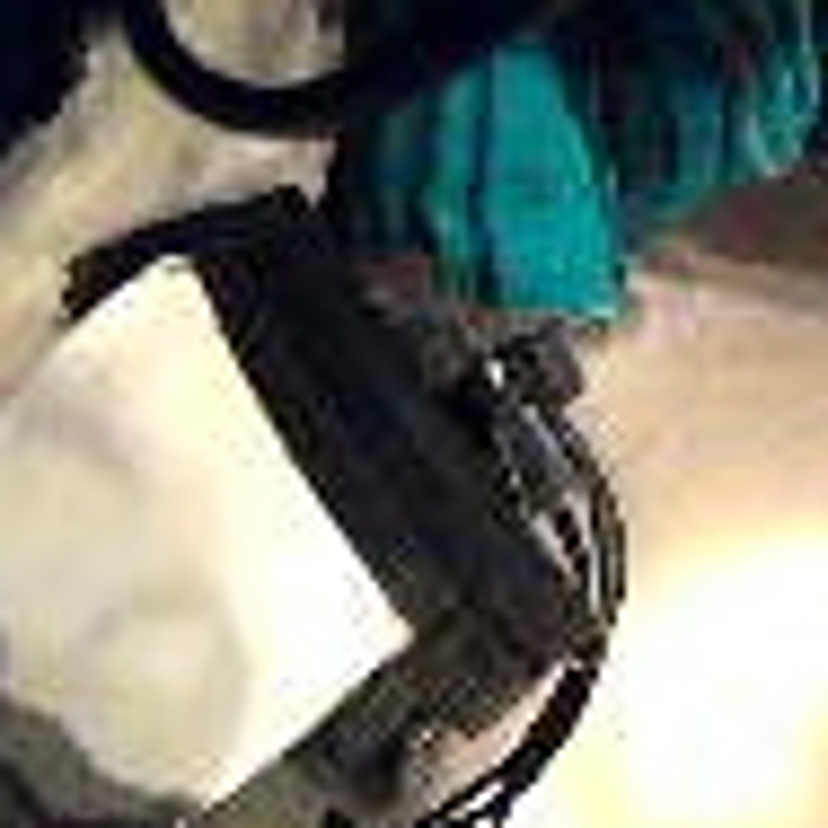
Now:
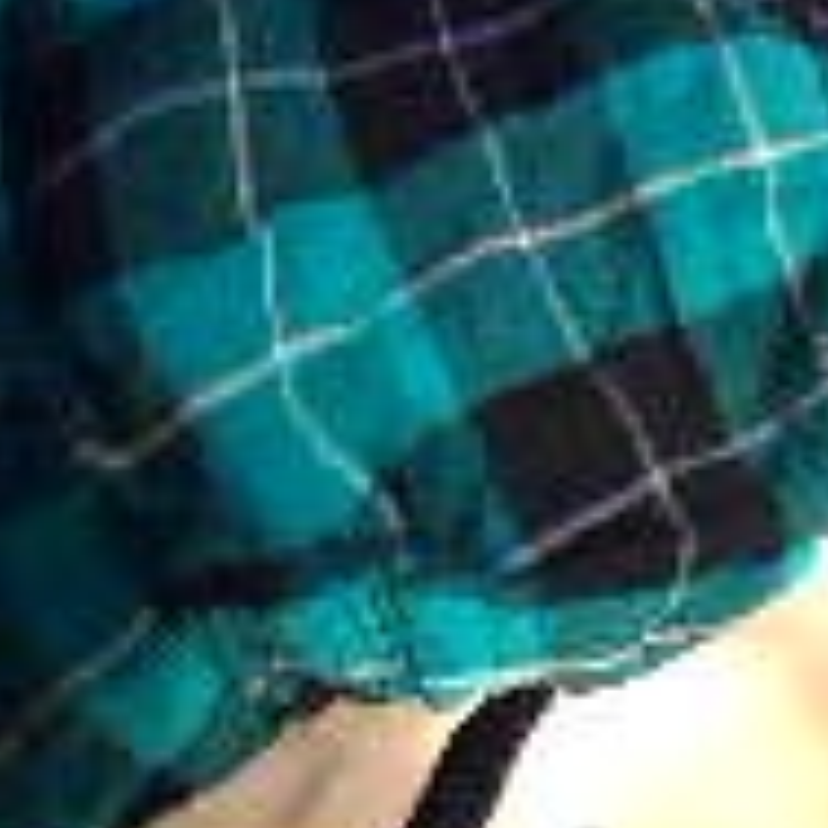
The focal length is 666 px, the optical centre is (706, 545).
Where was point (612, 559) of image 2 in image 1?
moved
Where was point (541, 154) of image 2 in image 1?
out of view
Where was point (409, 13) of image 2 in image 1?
out of view
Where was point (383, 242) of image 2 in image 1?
out of view
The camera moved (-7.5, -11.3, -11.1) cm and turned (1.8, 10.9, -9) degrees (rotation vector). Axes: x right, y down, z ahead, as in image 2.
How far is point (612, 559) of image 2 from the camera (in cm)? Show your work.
Match in image 1: it moved, so can't triangulate
Depth by eye: about 9.4 cm
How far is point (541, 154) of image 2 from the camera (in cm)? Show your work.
Match in image 1: out of view, so can't triangulate
Depth by eye: about 9.8 cm
